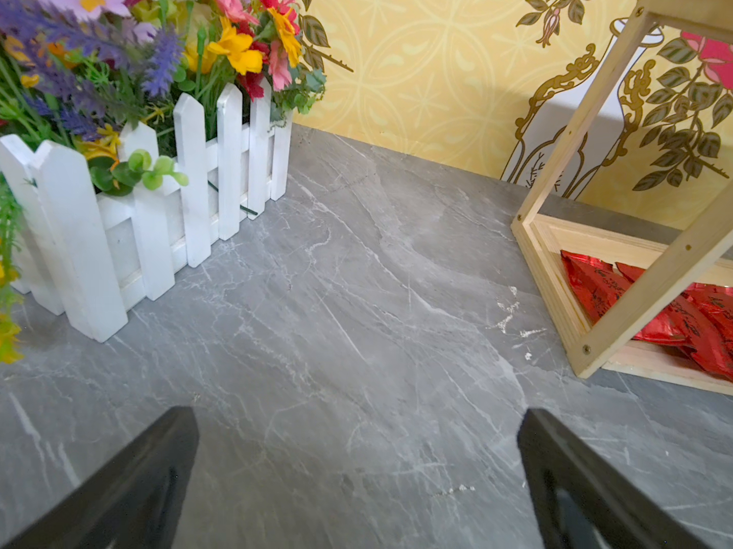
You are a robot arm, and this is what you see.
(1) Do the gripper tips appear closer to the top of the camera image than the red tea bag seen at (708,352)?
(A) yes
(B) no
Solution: B
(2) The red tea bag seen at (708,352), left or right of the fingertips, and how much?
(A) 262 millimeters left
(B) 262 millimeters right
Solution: B
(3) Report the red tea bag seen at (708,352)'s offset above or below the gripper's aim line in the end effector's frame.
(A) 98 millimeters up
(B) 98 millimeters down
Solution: B
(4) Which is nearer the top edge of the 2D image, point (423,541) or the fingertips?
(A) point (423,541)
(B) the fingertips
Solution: B
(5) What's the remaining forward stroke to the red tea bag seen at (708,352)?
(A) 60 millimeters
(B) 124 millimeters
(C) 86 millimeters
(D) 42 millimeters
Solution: B
